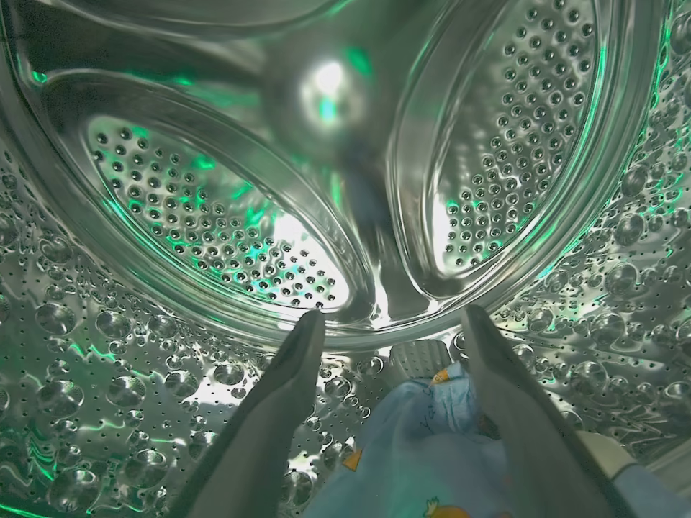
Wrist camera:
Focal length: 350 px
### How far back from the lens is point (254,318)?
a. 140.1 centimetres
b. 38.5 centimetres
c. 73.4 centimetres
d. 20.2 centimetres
b

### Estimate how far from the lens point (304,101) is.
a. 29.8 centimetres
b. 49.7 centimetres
a

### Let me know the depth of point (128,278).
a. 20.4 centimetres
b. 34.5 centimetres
b

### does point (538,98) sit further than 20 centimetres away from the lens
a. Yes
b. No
a

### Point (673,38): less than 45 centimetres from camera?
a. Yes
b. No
a

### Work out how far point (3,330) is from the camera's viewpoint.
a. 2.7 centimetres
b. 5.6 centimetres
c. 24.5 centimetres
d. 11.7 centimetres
c

